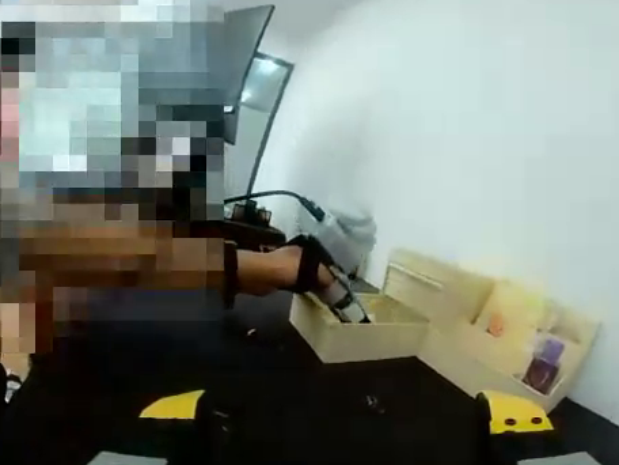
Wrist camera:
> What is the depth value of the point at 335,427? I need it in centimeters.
around 20.6 cm
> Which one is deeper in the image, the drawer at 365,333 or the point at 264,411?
the drawer at 365,333
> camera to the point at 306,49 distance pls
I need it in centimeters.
around 228.3 cm
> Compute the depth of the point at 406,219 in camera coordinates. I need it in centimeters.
around 77.4 cm
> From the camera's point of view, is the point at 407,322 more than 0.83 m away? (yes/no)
no
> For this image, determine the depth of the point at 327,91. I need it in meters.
around 1.542 m
